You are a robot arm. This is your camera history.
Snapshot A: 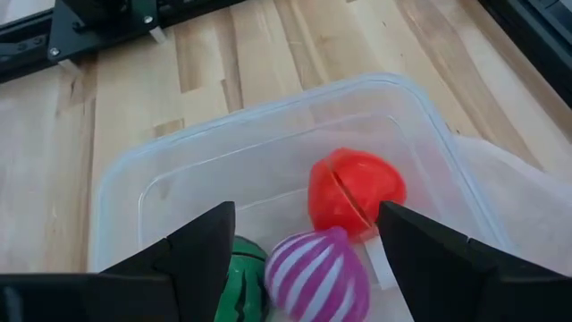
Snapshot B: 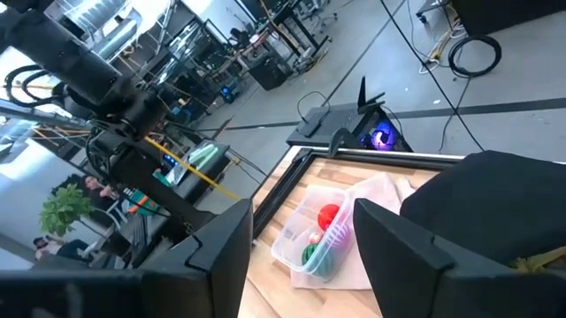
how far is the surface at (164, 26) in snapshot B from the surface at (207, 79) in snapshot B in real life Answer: 1.037m.
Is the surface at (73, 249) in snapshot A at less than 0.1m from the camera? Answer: No.
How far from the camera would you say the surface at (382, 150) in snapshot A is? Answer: 0.218m.
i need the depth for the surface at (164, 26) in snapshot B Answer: 4.546m.
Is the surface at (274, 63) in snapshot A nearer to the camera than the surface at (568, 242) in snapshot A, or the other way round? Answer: The surface at (568, 242) in snapshot A.
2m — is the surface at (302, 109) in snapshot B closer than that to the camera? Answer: No.
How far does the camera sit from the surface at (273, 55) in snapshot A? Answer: 0.282m.
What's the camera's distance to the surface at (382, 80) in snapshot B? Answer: 2.746m.
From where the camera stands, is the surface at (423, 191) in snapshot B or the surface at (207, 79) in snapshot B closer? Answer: The surface at (423, 191) in snapshot B.
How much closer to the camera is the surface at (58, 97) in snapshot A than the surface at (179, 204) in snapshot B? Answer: 0.379m.
